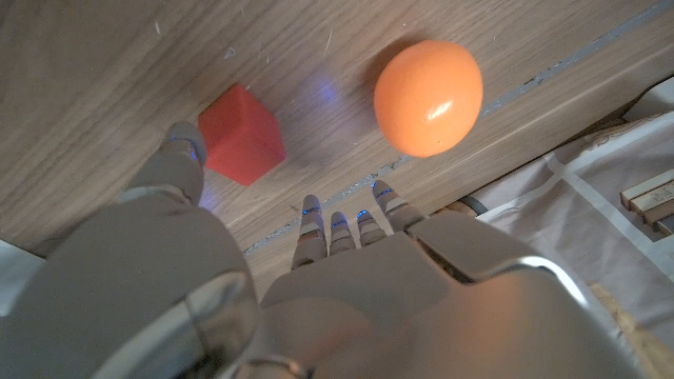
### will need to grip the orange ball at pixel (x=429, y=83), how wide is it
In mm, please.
68 mm

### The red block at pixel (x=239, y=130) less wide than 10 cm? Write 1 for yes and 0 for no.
1

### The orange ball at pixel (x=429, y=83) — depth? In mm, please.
The depth is 142 mm.

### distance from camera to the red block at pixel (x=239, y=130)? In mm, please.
The camera is 138 mm from the red block at pixel (x=239, y=130).

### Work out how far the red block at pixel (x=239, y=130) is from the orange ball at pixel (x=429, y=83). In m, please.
0.116 m

